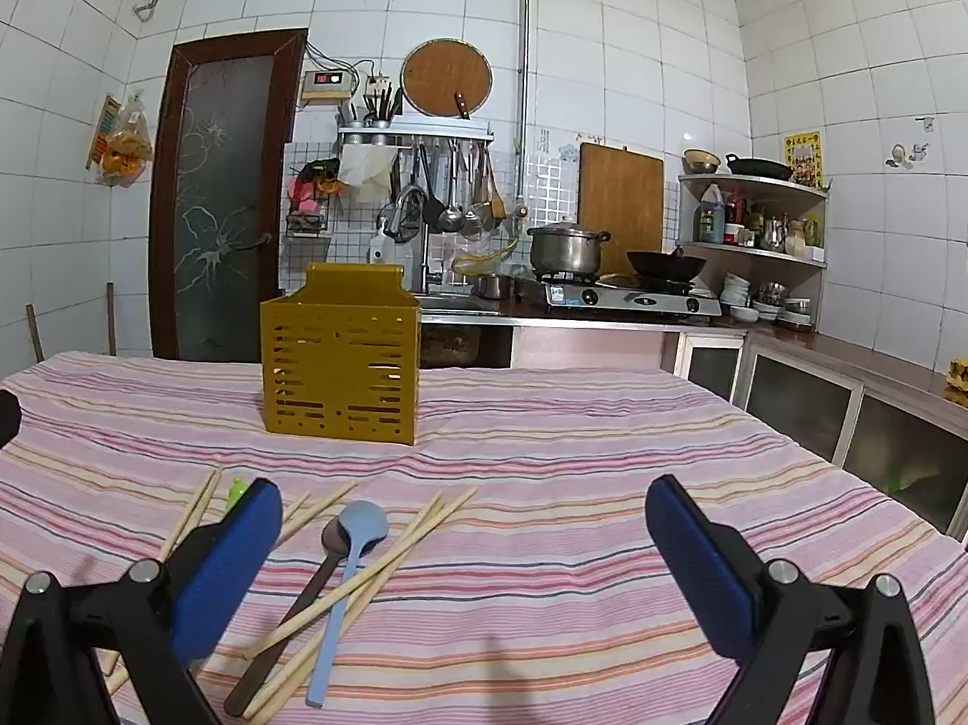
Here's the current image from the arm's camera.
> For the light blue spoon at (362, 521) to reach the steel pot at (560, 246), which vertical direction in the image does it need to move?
up
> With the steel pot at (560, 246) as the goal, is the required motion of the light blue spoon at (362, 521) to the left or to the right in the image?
right
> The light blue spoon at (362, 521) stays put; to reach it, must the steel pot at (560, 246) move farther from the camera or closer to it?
closer
